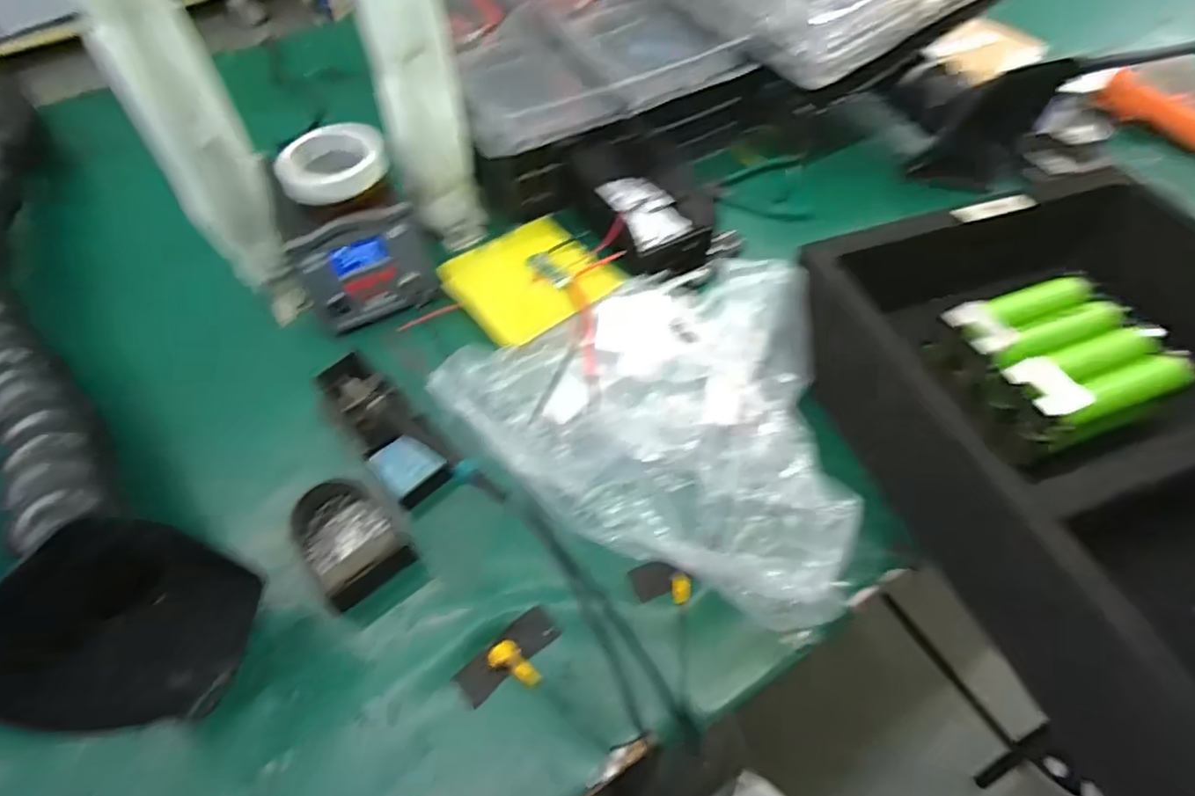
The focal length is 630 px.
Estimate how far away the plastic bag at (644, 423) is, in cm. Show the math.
Endpoints: (427, 382), (809, 382)
Real size ≈ 32.3 cm
Size in the image = 809 - 427 = 382 px
Distance = focal length * real size / size in the image = 630 * 32.3 / 382 = 53.3 cm
